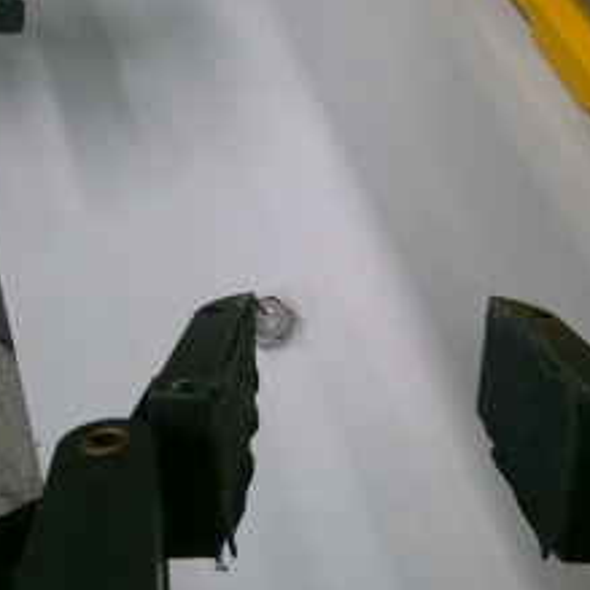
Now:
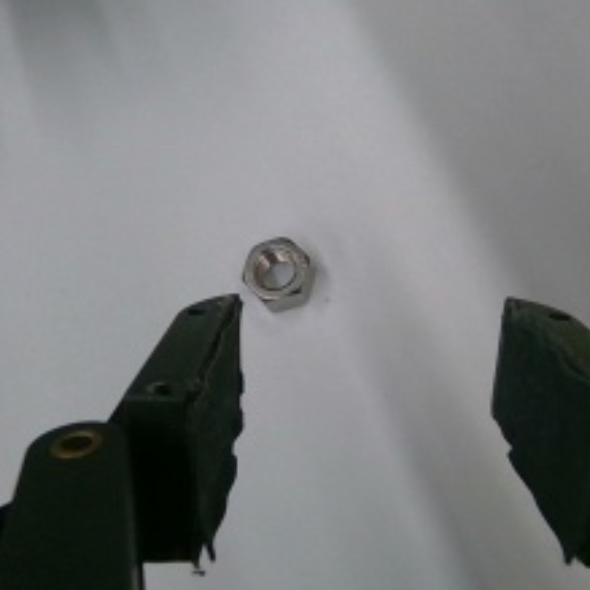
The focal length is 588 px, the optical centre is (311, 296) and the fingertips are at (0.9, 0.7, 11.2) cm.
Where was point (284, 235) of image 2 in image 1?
[271, 294]
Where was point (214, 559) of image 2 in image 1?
[235, 555]
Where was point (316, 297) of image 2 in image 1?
[295, 340]
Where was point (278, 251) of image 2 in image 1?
[267, 306]
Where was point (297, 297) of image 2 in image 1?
[281, 340]
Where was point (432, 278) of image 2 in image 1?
[380, 329]
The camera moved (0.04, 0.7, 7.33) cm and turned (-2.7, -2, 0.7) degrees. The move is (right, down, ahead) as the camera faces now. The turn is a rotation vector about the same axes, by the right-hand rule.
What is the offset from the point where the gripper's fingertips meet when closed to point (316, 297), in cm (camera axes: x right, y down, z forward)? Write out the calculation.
Same point in image 1: (295, 340)
Lens distortion: small, but the parallax is too slight for a reliable depth
Estimated depth ≈ 19.8 cm
Right of the camera = (x − centre x) × depth / focal length = (316 − 311) × 19.8 / 588 = 0.2 cm
Down from the camera = (y − centre y) × depth / focal length = (297 − 296) × 19.8 / 588 = 0.0 cm
Offset = (right, down, depth) − fingertips = (0.2, 0.0, 19.8) − (0.9, 0.7, 11.2) = (-0.7, -0.7, 8.6) cm
If I closed now, would that point be between the fingertips? no
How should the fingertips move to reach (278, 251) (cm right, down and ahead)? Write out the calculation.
Same point in image 1: (267, 306)
Lens distortion: small
With the camera's turn undone = (267, 306) rotated by (2.7, 2, -0.7) degrees = (288, 279)
Shift in y = 279 − 251 = 28 px
Pixels from centre = 279 − 296 = -17 px
Depth = (focal length × move down − pixels from centre × move ahead) / shift = (588 × 0.7 − (-17) × 7.33) / 28 = (411.6 − (-124.61)) / 28 = 536.21 / 28 = 19.2 cm
Right of the camera = (x − centre x) × depth / focal length = (278 − 311) × 19.2 / 588 = -1.1 cm
Down from the camera = (y − centre y) × depth / focal length = (251 − 296) × 19.2 / 588 = -1.5 cm
Offset = (right, down, depth) − fingertips = (-1.1, -1.5, 19.2) − (0.9, 0.7, 11.2) = (-2.0, -2.2, 8.0) cm
If I closed now, would that point be between the fingertips? no
